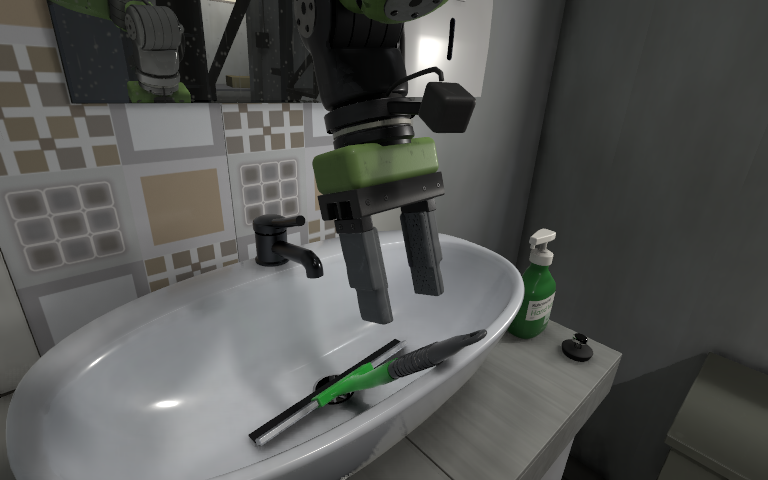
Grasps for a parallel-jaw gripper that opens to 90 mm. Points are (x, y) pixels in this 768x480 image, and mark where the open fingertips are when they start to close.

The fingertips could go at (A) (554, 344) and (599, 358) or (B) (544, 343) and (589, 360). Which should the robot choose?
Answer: A

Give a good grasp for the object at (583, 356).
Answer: [[554, 343], [600, 359]]

